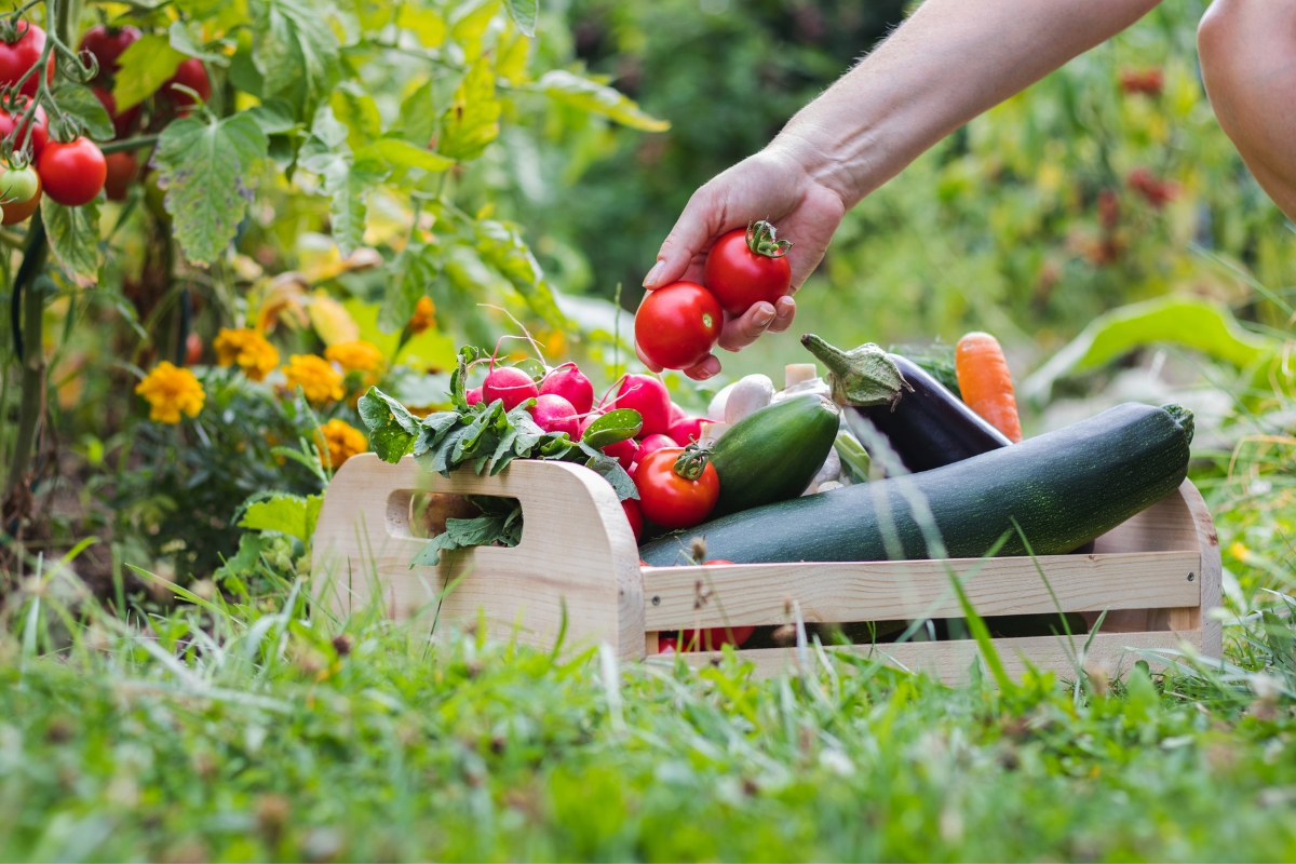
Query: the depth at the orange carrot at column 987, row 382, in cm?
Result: 102.7 centimeters.
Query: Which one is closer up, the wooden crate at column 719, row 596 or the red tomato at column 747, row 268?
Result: The wooden crate.
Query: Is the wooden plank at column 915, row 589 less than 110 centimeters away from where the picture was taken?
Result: Yes.
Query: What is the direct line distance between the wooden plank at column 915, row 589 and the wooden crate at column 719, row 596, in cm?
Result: 11.1 centimeters.
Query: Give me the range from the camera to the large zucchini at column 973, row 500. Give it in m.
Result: 0.883 meters.
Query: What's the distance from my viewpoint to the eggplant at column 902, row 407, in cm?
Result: 94.8 centimeters.
